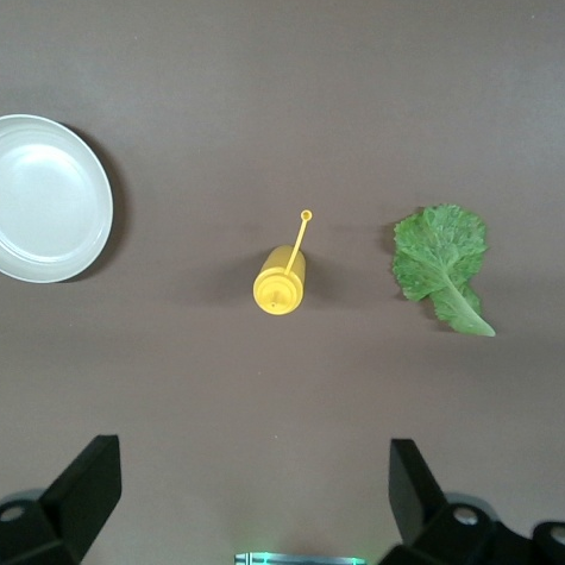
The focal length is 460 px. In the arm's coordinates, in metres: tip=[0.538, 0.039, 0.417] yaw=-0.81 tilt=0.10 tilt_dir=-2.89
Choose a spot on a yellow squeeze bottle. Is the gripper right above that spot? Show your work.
Yellow squeeze bottle: pixel (277, 290)
Going straight down, the gripper lands at: (289, 286)
Error right in the image ≈ -0.011 m
Error up in the image ≈ -0.003 m
Image right, in the arm's axes = (cos(yaw), sin(yaw)) = (cos(-0.81), sin(-0.81)) = (0.689, -0.724)
Image up, in the arm's axes = (-sin(yaw), cos(yaw)) = (0.724, 0.689)
Move = error right × image right + error up × image up = -0.011 × (0.689, -0.724) + (-0.003) × (0.724, 0.689) = (-0.010, 0.006) m
New position = tip + move = (0.538, 0.039) + (-0.010, 0.006) = (0.528, 0.045) m
Distance to move = √((-0.010)² + 0.006²) = 0.012 m
Lined up (within 0.02 m)? 0.012 < 0.02, so yes
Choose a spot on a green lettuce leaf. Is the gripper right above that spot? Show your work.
Green lettuce leaf: pixel (441, 246)
Going straight down, the gripper lands at: (289, 286)
Error right in the image ≈ 0.174 m
Error up in the image ≈ 0.019 m
Image right, in the arm's axes = (cos(yaw), sin(yaw)) = (cos(-0.81), sin(-0.81)) = (0.689, -0.724)
Image up, in the arm's axes = (-sin(yaw), cos(yaw)) = (0.724, 0.689)
Move = error right × image right + error up × image up = 0.174 × (0.689, -0.724) + 0.019 × (0.724, 0.689) = (0.134, -0.113) m
New position = tip + move = (0.538, 0.039) + (0.134, -0.113) = (0.672, -0.074) m
Distance to move = √(0.134² + (-0.113)²) = 0.175 m
Lined up (within 0.02 m)? 0.175 ≥ 0.02, so no
